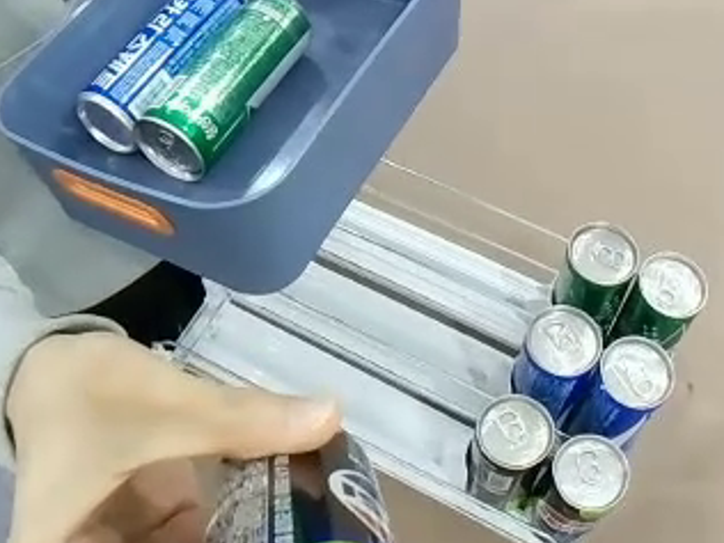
Is the green can @ (x=239, y=67) thinner than 2 centimeters across?
Answer: Nope
What displacement of the green can @ (x=239, y=67), in camera-frame left/right, up/down and forward/back, would make it coincide with the blue-and-white can @ (x=138, y=79)?
Answer: Left 6.1 centimeters / down 0.5 centimeters / forward 0.4 centimeters
